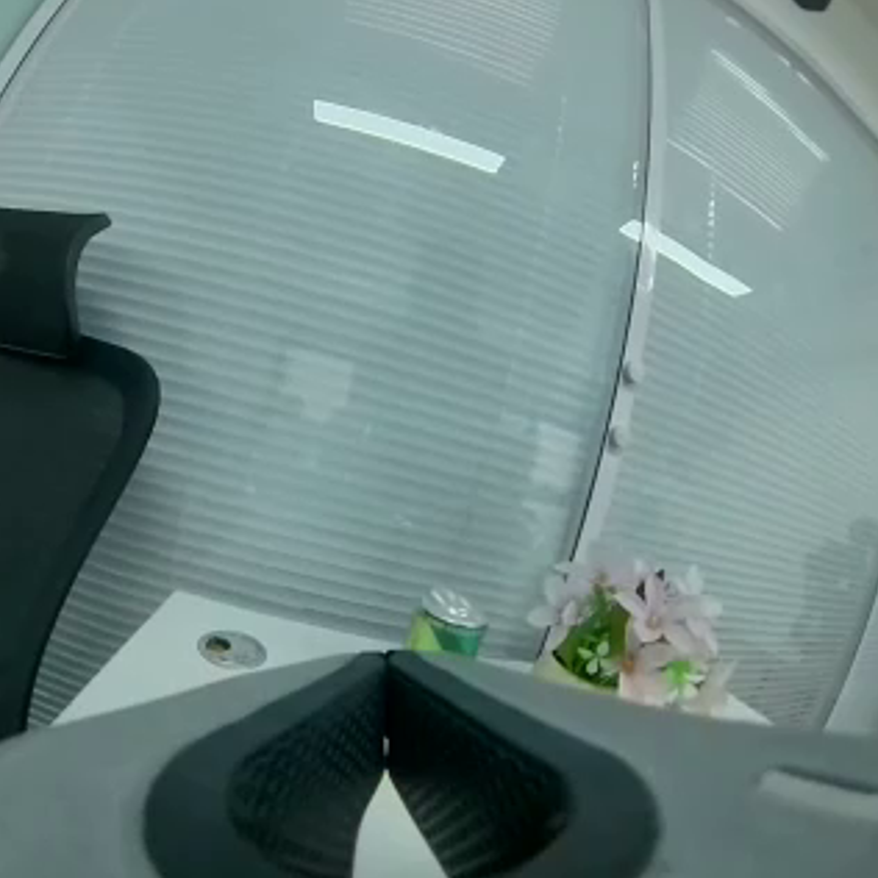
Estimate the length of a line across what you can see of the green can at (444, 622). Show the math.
Real span ~ 5.9 cm
Edges: (414, 615), (484, 633)
Span in pixels = sqrt((484 - 414)**2 + (633 - 615)**2) = 72 px
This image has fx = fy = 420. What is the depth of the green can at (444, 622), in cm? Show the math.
Depth = focal length * real span / span in pixels = 420 * 5.9 / 72 = 34.4 cm
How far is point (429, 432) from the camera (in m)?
0.54
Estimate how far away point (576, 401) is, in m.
0.56
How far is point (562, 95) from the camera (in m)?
0.53
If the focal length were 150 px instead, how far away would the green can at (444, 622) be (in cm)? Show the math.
Depth = focal length * real span / span in pixels = 150 * 5.9 / 72 = 12.3 cm
